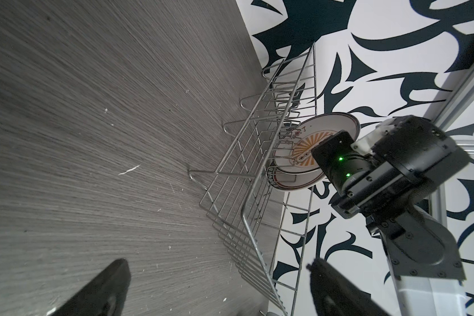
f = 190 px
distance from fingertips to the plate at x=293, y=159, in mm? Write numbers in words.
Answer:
four hundred thirty-six millimetres
